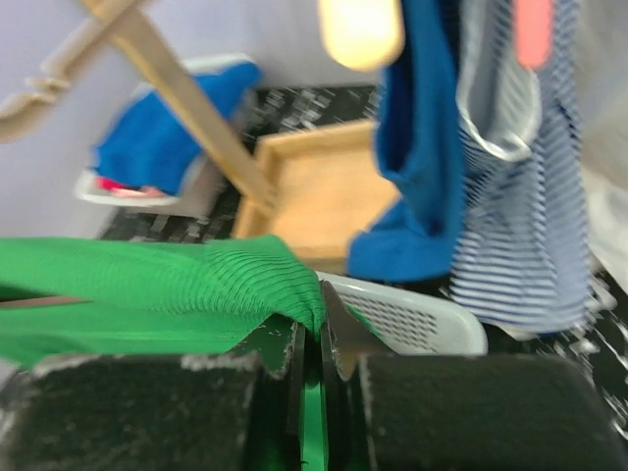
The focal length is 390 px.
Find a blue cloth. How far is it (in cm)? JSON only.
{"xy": [408, 245], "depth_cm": 46.4}
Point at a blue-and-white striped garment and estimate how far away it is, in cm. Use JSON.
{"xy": [520, 272], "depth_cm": 39.0}
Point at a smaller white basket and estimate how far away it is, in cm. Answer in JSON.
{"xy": [417, 324], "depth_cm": 40.3}
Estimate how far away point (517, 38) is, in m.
0.140
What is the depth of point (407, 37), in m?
0.207
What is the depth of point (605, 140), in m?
0.337
